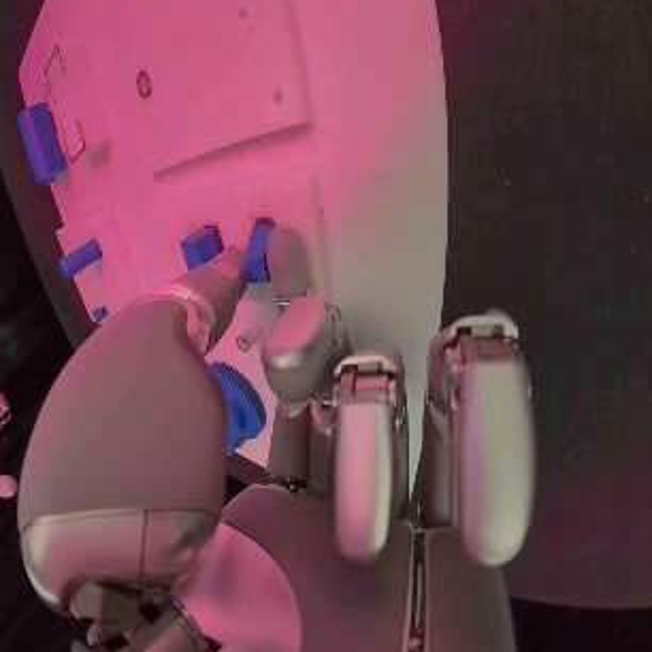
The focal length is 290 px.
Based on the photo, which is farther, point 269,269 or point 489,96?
point 269,269

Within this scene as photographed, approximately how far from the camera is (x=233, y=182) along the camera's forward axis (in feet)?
0.419

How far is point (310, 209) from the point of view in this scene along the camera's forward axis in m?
0.121

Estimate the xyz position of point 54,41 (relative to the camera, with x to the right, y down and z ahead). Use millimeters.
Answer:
(-205, -191, 117)

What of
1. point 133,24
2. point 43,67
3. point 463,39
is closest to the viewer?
point 463,39

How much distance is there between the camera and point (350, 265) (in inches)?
5.26

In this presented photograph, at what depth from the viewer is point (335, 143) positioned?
10.9 centimetres

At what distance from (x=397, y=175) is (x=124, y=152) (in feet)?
0.575

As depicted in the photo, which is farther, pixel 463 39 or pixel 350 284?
pixel 350 284

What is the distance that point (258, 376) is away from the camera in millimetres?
198

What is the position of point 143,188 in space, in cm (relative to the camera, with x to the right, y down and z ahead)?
(-12.0, -7.6, 16.0)

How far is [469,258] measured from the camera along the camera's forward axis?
113 mm

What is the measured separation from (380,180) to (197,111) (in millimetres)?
88

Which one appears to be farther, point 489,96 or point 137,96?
point 137,96

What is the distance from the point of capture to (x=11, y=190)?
0.295 meters

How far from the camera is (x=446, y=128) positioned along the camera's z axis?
9.3cm

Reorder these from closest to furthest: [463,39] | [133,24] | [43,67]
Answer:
1. [463,39]
2. [133,24]
3. [43,67]

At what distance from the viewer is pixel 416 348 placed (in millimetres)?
141

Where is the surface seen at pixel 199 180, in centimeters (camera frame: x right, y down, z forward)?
(-6.7, -6.5, 14.1)

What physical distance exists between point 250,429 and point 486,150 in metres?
0.202

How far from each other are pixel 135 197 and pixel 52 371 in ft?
3.874

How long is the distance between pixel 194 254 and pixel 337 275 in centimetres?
7.2

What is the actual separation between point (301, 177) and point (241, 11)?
0.062m
